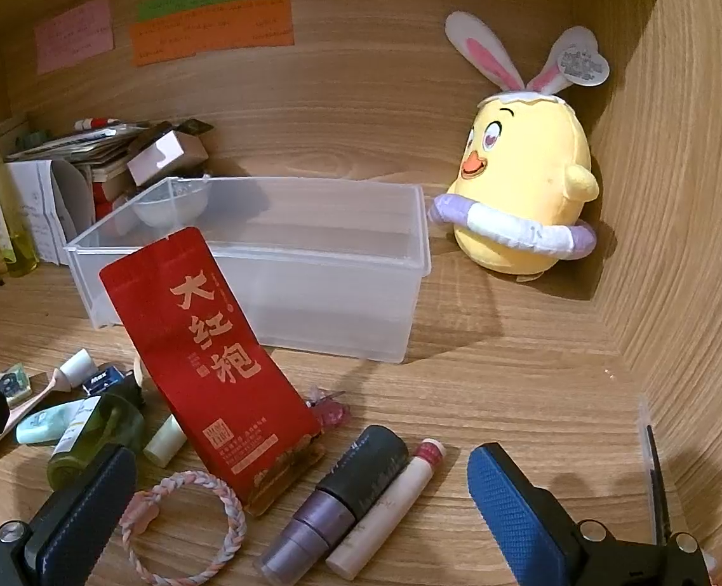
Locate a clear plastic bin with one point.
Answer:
[345, 323]

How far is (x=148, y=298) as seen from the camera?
0.497ft

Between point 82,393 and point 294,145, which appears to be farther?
point 294,145

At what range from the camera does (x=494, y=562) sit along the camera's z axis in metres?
0.145

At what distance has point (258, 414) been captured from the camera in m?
0.168

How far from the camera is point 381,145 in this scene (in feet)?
1.440

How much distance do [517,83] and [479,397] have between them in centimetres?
30.6

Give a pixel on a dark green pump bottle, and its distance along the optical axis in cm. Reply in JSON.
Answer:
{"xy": [93, 437], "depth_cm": 14.1}

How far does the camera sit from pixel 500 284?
35.9 cm

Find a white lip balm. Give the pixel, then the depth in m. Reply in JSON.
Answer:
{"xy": [383, 513], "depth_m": 0.154}

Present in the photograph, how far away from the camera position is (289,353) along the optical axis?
0.263 metres

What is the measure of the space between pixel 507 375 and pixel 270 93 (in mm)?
388

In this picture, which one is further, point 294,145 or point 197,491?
point 294,145

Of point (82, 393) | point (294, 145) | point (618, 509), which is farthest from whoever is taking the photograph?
point (294, 145)

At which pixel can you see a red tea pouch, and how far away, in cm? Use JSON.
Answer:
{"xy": [213, 361], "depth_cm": 16.7}

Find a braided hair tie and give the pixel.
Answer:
(181, 529)

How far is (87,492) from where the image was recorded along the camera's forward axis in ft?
0.209

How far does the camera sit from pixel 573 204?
29.0 cm

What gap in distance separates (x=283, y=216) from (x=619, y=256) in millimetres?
318

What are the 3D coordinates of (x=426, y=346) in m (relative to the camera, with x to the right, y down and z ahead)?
(0.047, 0.038, 0.278)

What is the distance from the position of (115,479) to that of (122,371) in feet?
0.631

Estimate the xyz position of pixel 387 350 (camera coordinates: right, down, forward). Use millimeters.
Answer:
(17, 37, 254)

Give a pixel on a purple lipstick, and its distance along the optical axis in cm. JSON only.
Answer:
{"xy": [333, 507], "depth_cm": 14.6}
